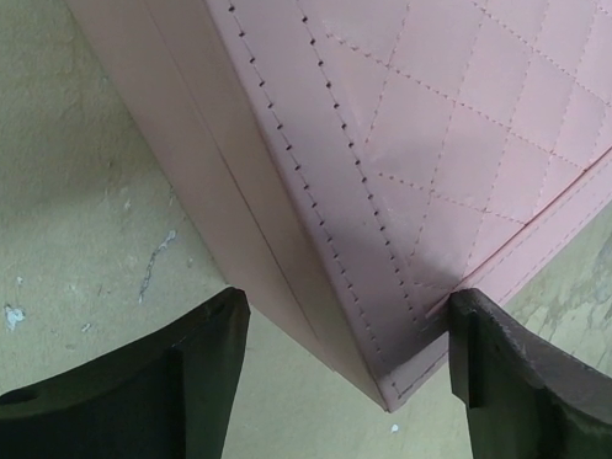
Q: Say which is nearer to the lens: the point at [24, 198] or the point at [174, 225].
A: point at [24, 198]
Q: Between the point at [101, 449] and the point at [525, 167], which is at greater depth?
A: point at [525, 167]
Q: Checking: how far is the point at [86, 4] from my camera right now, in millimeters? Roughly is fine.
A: 155
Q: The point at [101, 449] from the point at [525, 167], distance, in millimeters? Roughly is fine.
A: 125
